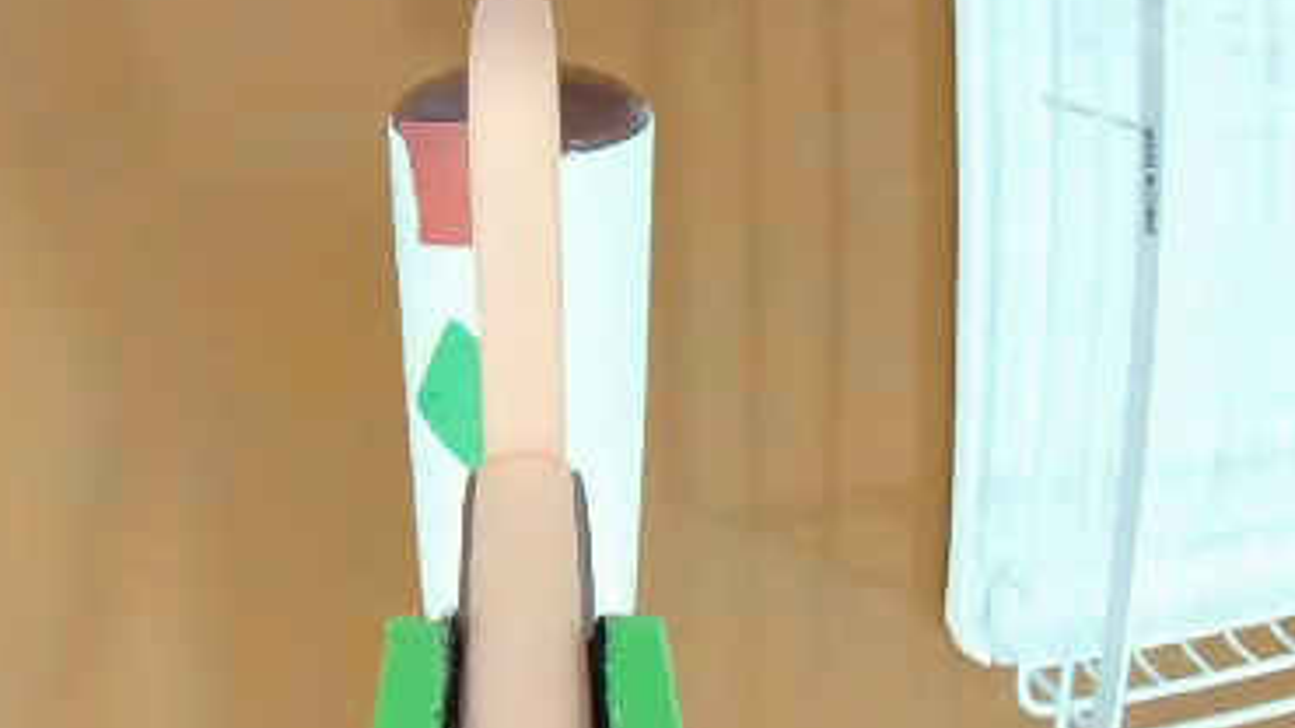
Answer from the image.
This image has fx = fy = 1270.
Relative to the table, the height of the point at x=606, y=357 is 27.2 centimetres.
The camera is 44.6 centimetres above the table.
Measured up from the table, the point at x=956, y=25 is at 0.0 centimetres.
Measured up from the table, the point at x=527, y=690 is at 33.3 centimetres.
